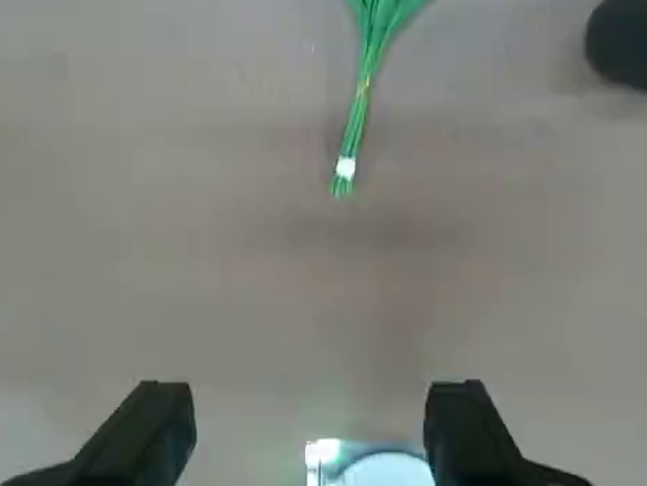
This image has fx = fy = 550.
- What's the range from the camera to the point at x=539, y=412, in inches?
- 26.6 inches
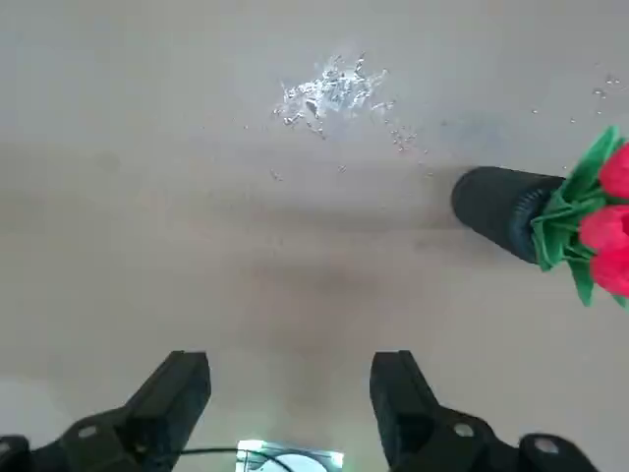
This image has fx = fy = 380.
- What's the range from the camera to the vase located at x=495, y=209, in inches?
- 17.2 inches
